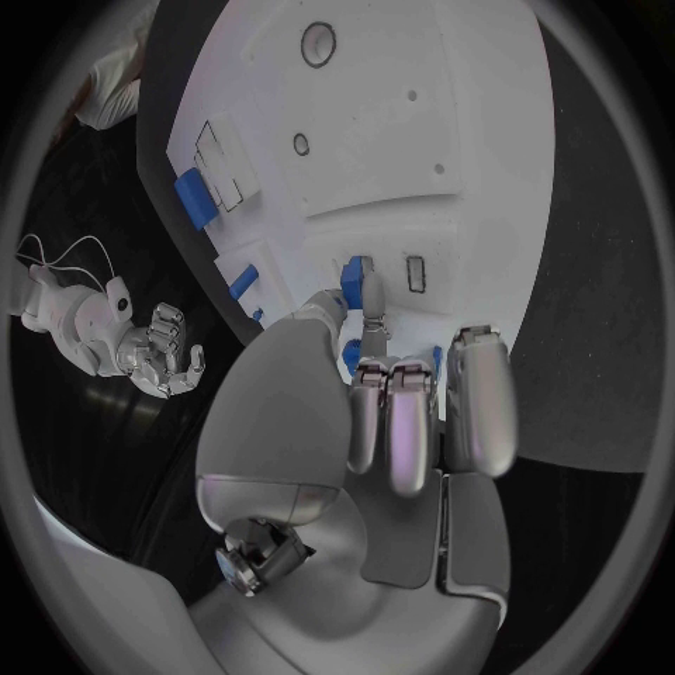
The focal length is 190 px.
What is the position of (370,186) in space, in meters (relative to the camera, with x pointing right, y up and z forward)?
(0.017, 0.070, 0.095)

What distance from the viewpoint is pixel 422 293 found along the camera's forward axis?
0.124 m

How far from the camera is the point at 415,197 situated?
9.4cm

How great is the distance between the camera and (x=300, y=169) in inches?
4.24

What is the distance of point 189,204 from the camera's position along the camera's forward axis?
0.159 metres

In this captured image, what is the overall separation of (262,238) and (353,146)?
0.136 meters

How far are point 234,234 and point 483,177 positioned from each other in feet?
0.825

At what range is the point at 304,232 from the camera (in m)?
0.153

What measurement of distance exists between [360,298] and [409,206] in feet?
0.195

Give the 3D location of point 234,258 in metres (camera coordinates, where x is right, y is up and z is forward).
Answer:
(-0.139, 0.086, 0.217)

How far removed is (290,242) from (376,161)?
109mm

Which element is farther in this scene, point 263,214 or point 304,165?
point 263,214

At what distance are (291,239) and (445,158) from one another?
0.454ft

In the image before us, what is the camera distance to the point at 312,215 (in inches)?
5.42

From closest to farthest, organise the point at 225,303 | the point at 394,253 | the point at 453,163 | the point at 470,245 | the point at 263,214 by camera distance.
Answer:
the point at 453,163 → the point at 470,245 → the point at 394,253 → the point at 263,214 → the point at 225,303

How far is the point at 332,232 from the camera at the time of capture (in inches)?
5.31

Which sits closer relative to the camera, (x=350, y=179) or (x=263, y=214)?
(x=350, y=179)

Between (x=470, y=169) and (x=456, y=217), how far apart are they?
0.078ft

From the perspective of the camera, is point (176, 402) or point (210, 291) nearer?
point (210, 291)

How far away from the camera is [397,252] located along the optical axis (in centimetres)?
11.5

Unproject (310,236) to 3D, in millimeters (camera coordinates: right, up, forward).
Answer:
(-26, 69, 148)

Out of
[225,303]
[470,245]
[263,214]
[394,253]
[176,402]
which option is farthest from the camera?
[176,402]

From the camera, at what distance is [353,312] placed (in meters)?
0.194
